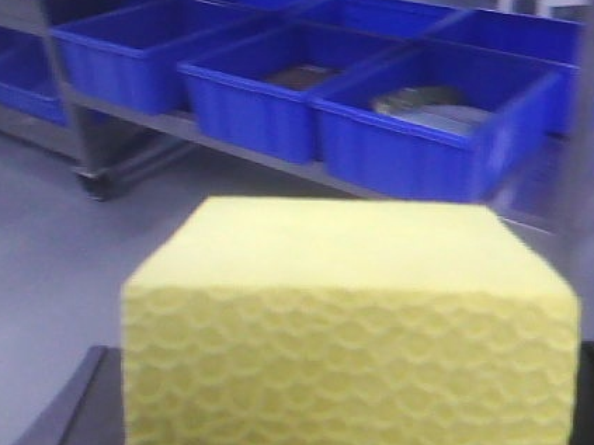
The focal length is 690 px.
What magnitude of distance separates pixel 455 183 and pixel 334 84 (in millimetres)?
346

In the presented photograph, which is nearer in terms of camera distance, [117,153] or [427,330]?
[427,330]

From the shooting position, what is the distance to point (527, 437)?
3.48 inches

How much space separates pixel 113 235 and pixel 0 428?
681 mm

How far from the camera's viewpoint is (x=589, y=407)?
96mm

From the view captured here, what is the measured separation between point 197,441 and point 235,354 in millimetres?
13

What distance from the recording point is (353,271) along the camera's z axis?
8.4 cm

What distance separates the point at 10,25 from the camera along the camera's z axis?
80.45 inches

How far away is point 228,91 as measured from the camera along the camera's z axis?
5.112 feet

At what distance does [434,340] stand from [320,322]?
14 mm

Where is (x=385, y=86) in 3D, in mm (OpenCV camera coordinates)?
(204, -317, 1600)

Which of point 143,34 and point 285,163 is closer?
point 285,163

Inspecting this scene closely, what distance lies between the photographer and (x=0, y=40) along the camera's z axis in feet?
8.246

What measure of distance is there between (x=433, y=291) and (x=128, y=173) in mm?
2300

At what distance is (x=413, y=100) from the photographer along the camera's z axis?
152.1 cm

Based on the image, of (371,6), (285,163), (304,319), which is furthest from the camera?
(371,6)

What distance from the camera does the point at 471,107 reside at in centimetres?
161.6

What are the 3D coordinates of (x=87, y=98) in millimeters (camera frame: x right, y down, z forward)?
(-574, -342, 1965)

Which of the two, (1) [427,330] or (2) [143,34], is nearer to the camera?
(1) [427,330]

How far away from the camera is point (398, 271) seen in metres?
0.084

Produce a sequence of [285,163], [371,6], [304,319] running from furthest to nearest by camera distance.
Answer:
[371,6]
[285,163]
[304,319]

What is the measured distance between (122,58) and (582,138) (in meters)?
1.171

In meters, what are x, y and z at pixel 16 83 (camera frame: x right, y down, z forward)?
(-0.976, -0.488, 2.514)
